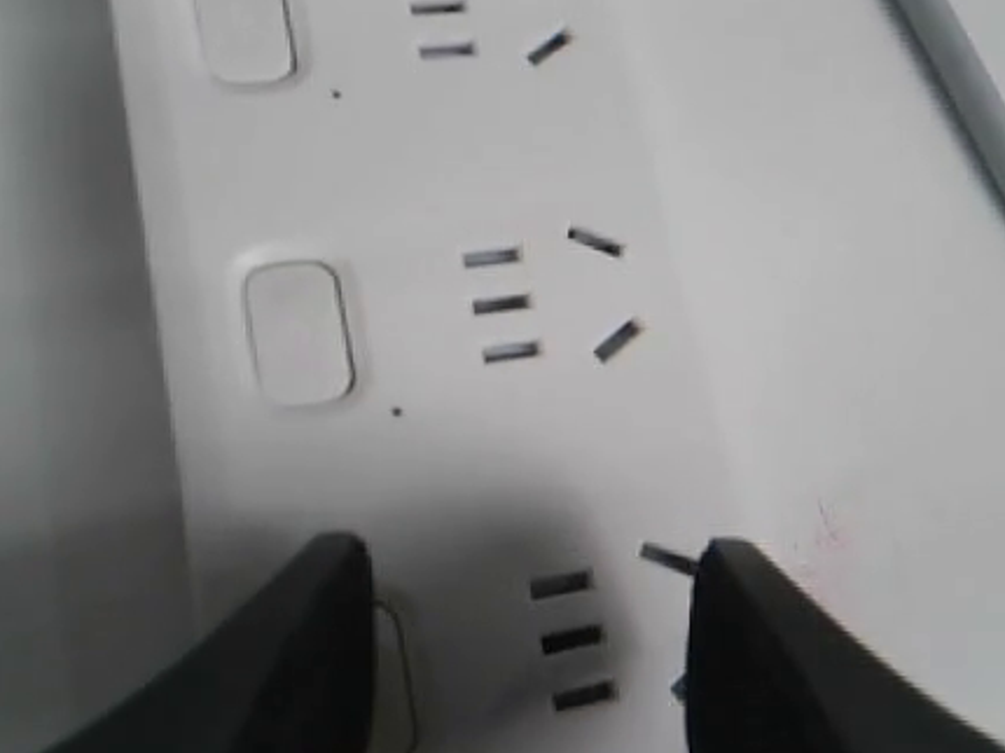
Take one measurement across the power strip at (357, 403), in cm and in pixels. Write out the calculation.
Actual size: about 6.5 cm
Edge pixels: (175, 430), (693, 356)
Size in the image = sqrt((693 - 175)^2 + (430 - 356)^2) = 523 px
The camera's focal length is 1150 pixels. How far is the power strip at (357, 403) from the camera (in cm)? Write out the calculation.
Depth = focal length * actual size / size in the image = 1150 * 6.5 / 523 = 14.3 cm
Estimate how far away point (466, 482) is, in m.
0.138
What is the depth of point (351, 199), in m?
0.143
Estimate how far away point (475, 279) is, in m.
0.144
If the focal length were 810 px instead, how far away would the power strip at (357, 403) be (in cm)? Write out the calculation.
Depth = focal length * actual size / size in the image = 810 * 6.5 / 523 = 10.1 cm
